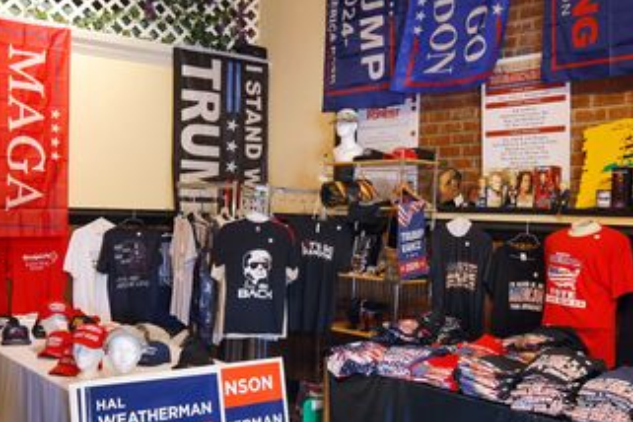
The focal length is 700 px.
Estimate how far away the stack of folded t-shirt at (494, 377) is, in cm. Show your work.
Edges: (457, 365), (518, 381)
True size ≈ 25.9 cm
Size in pixels = √((518 - 457)² + (381 - 365)²) = 63 px
Distance = focal length × true size / size in pixels = 700 × 25.9 / 63 = 287.8 cm
